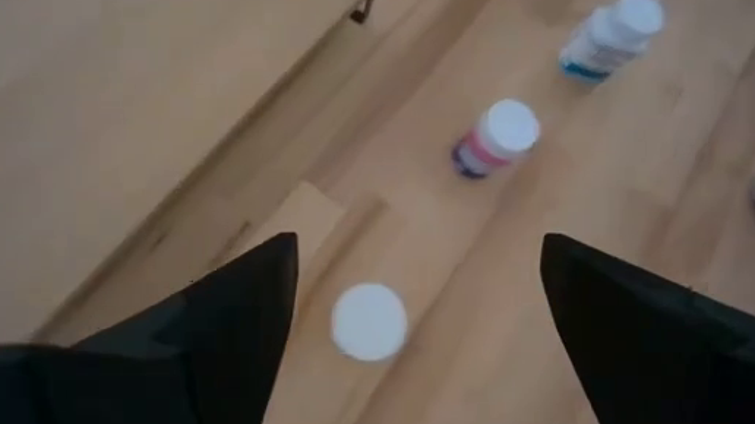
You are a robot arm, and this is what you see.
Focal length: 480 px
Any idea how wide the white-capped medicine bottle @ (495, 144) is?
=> 0.036 m
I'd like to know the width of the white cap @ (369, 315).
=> 0.044 m
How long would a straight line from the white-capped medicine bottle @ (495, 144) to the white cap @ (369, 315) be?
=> 0.140 m
